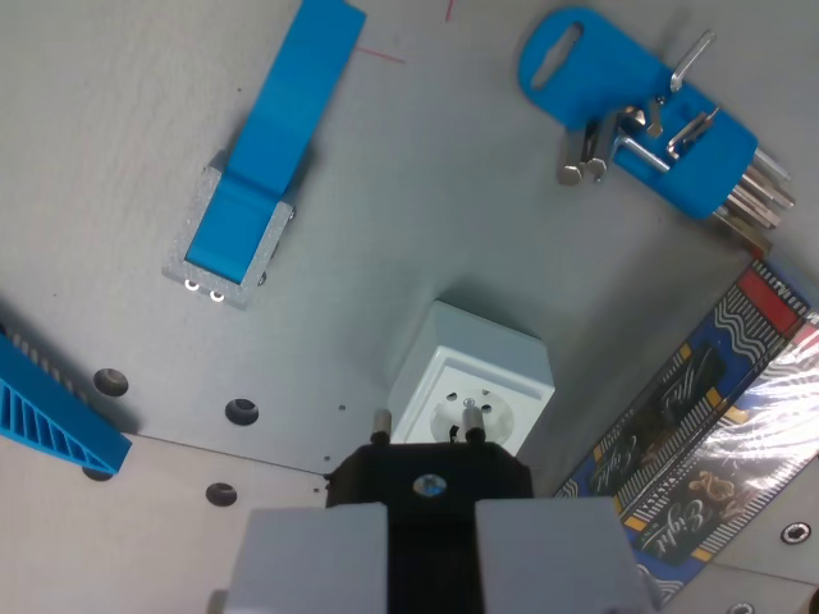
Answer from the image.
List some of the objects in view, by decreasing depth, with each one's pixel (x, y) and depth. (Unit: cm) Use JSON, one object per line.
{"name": "blue strap metal block", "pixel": [39, 413], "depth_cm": 38.2}
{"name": "white power socket", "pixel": [458, 361], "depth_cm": 35.6}
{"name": "blue hex key set", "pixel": [614, 100], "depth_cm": 33.8}
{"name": "blue strap metal block", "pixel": [605, 72], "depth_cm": 33.3}
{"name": "blue strap metal block", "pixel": [312, 58], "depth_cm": 32.2}

